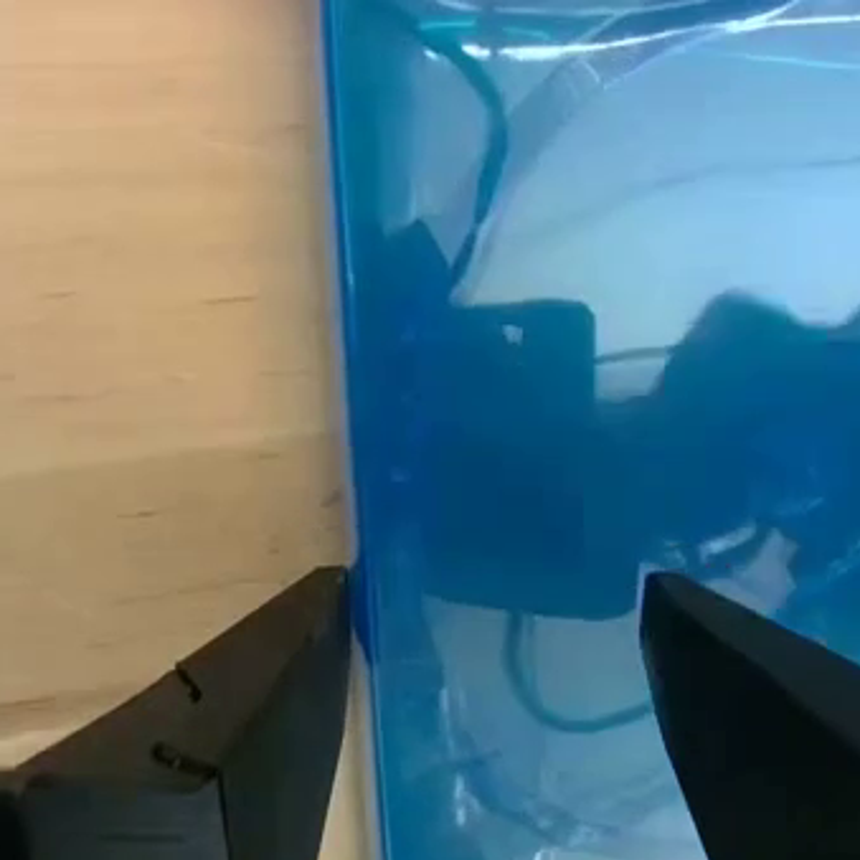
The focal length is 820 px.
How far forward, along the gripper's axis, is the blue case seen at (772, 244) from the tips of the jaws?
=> 2.0 cm.
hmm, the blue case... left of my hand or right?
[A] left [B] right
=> [B] right
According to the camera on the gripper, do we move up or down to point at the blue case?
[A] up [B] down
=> [A] up
